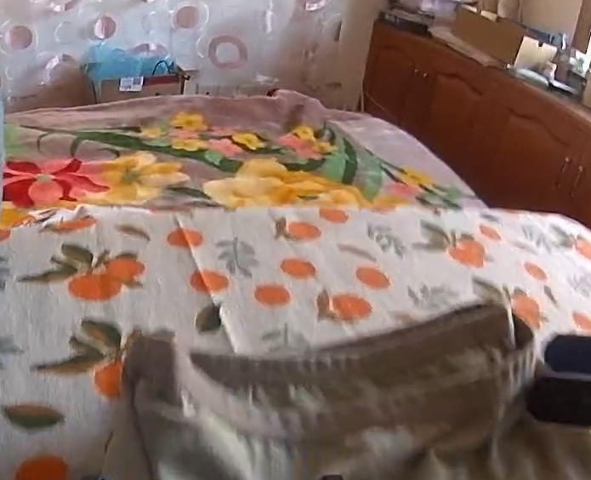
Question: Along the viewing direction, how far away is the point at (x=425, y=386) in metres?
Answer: 0.175

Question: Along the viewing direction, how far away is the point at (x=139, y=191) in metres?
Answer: 0.871

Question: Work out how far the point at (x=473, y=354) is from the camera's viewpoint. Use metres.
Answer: 0.184

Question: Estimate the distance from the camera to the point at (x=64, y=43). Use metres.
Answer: 1.624

